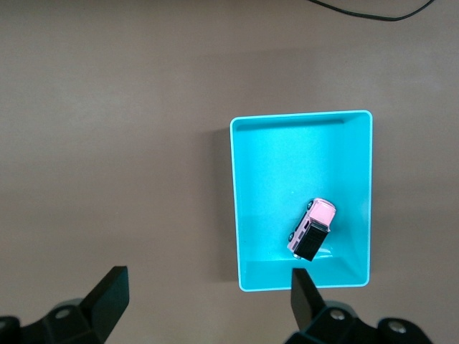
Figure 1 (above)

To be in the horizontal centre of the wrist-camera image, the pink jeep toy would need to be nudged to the left.
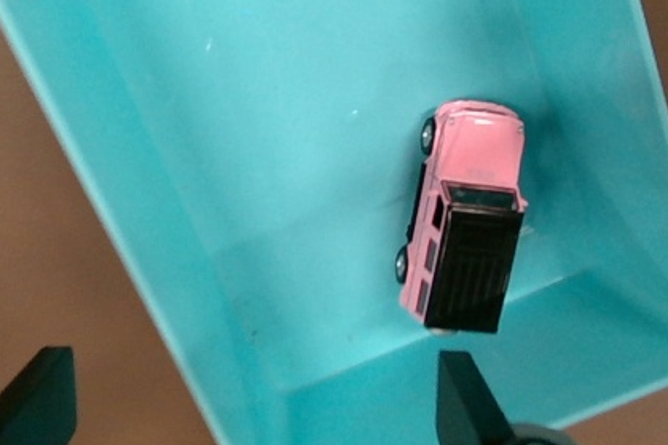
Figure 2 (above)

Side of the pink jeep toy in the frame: right.
